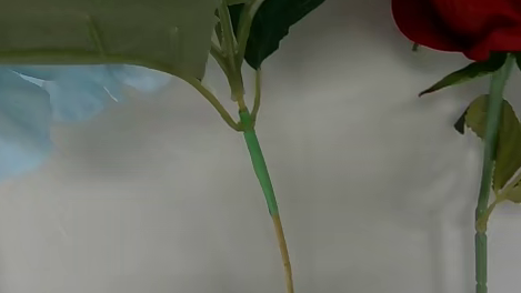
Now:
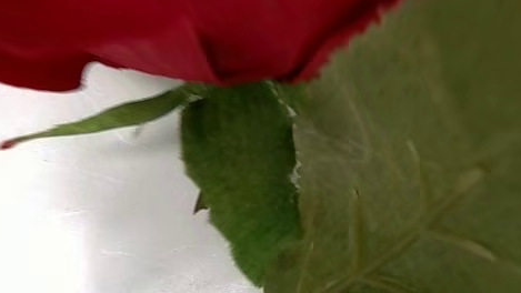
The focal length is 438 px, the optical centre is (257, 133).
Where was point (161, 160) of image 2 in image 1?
[415, 113]
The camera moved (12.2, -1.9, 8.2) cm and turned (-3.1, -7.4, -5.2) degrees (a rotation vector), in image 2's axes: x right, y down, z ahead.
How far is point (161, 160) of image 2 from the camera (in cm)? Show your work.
Match in image 1: (415, 113)
Lens distortion: small
Corrected for the turn = (415, 113) rotated by (3.1, 7.4, 5.2) degrees = (485, 105)
Parallax in x = 485 − 161 = 324 px
Pixels from centre = 485 − 257 = 228 px
Depth = (focal length × move right − pixels from centre × move ahead) / parallax = (438 × 12.2 − 228 × 8.2) / 324 = (5343.6 − 1869.6) / 324 = 3474 / 324 = 10.7 cm
